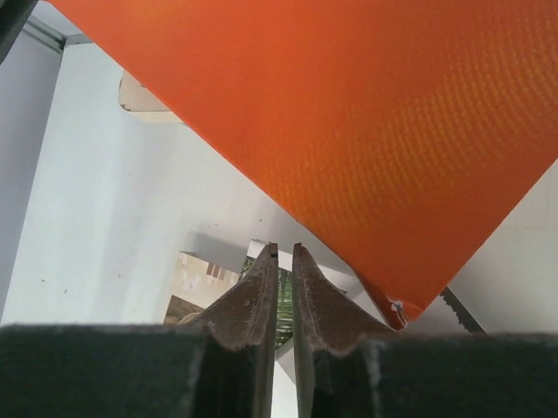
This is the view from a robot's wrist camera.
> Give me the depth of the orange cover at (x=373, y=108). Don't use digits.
twelve centimetres
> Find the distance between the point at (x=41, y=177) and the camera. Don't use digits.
seventy-five centimetres
